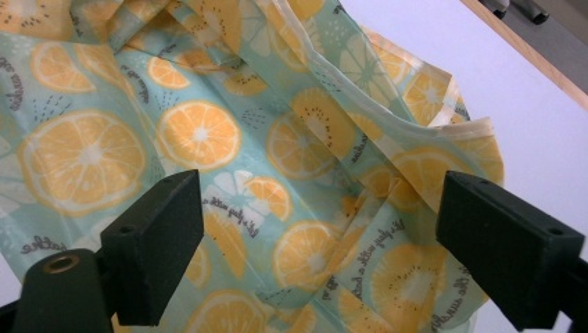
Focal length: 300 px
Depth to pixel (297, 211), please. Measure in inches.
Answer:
7.5 in from the camera.
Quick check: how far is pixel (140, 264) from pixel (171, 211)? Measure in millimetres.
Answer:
approx 18 mm
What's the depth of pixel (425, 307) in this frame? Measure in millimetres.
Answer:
Close to 133 mm.
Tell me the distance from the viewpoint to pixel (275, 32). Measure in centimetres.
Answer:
The depth is 17.2 cm.
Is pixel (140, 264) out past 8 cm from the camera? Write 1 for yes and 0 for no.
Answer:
0
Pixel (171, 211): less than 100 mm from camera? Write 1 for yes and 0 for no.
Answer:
1
